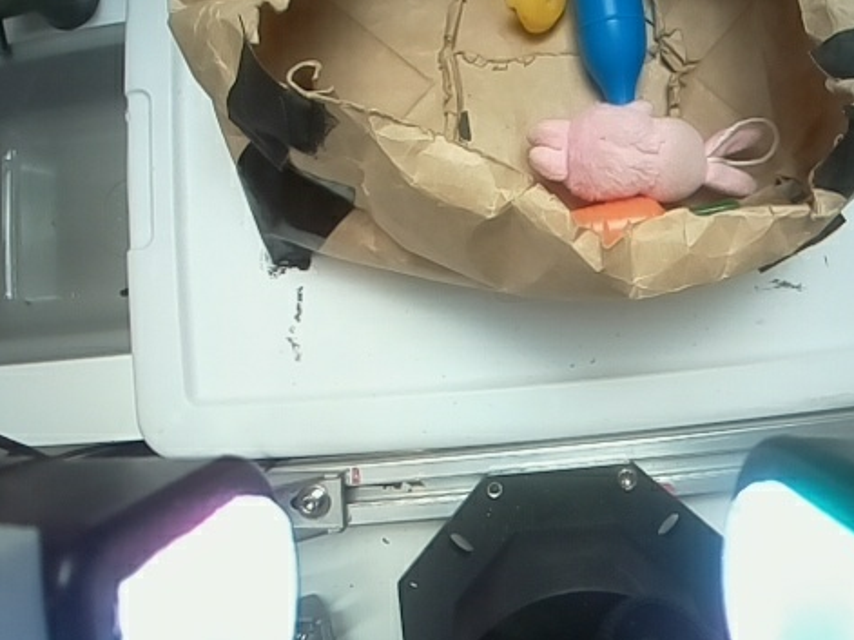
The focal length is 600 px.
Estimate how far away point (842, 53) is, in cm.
19.7
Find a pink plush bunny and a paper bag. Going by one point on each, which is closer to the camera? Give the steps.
Pink plush bunny: pixel (619, 151), depth ≈ 24.9 cm
Paper bag: pixel (378, 84), depth ≈ 29.1 cm
Comparison: 24.9 < 29.1
Closer to the camera: pink plush bunny
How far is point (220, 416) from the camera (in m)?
0.284
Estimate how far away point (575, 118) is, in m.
0.261
